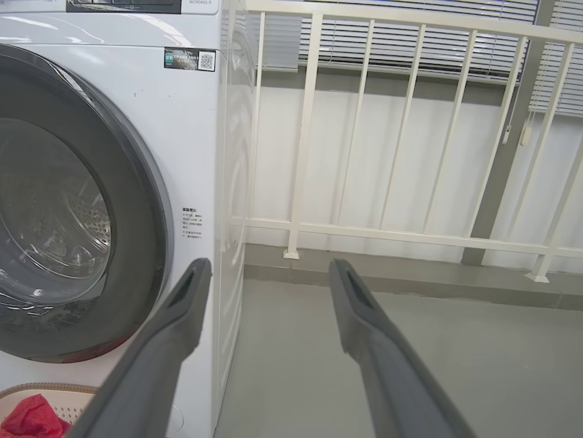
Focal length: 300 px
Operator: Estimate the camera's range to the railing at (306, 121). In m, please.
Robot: The camera sees the railing at (306, 121) at a depth of 1.19 m.
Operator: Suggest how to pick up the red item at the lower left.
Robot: Pinch it gently and lift straight up
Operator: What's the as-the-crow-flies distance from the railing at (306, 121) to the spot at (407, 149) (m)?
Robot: A string stretched from the railing at (306, 121) to the spot at (407, 149) would measure 0.45 m.
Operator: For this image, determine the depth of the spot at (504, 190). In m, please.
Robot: From the look of it, the spot at (504, 190) is 1.40 m from the camera.
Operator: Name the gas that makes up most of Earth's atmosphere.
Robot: Nitrogen
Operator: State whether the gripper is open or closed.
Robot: Open
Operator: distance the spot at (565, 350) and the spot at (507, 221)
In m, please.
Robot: A string stretched from the spot at (565, 350) to the spot at (507, 221) would measure 0.63 m.
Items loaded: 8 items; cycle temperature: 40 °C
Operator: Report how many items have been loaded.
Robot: 8 items
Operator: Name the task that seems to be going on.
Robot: Probably doing laundry
